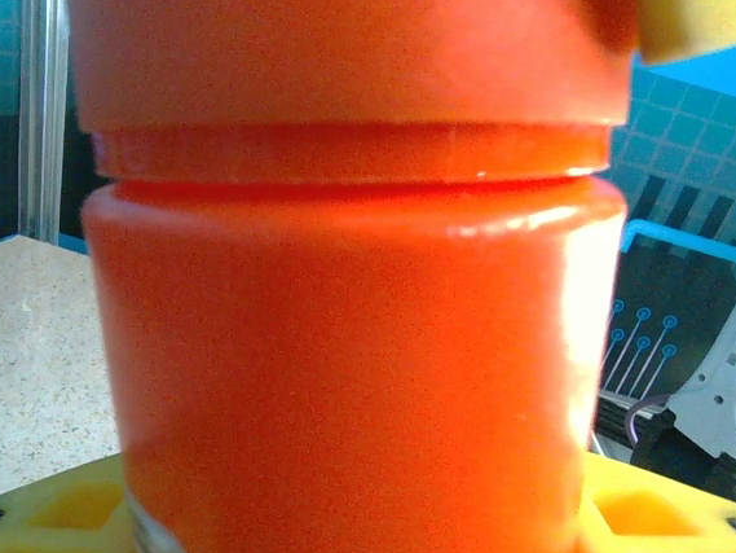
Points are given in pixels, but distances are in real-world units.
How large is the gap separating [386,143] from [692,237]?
0.719m

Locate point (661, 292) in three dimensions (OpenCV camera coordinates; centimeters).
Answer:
(38.2, 2.0, 66.3)

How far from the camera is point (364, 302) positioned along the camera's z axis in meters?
0.043

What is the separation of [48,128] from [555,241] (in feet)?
2.562

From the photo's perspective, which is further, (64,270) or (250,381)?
(64,270)

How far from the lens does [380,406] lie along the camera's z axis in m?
0.045

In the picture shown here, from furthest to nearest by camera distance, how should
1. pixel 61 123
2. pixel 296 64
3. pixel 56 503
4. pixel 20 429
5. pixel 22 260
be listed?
1. pixel 61 123
2. pixel 22 260
3. pixel 20 429
4. pixel 56 503
5. pixel 296 64

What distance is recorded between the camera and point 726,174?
0.608 meters

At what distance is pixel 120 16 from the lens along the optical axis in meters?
0.043

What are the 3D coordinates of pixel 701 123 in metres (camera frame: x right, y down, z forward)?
(0.388, -0.177, 0.593)

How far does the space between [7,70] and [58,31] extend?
8.0 centimetres

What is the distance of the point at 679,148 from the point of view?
0.605m

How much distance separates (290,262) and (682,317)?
2.488 ft

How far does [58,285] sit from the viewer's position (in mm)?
586

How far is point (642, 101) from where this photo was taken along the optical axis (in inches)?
23.34

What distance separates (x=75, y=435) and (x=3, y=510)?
1.301ft

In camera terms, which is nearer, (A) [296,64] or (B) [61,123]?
(A) [296,64]

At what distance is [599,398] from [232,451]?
2.263ft

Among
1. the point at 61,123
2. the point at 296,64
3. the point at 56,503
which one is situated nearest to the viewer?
the point at 296,64

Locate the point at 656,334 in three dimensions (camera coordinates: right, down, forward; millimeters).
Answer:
(386, 78, 682)

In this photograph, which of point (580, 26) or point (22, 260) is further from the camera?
point (22, 260)

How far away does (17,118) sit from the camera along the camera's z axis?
639mm

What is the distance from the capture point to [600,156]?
0.053m
